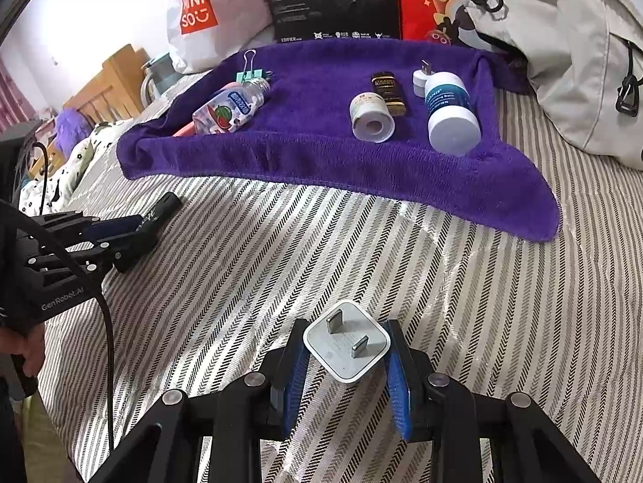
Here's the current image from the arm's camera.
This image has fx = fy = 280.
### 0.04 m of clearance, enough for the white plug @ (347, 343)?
Yes.

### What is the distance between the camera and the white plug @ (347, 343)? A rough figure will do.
Approximately 0.10 m.

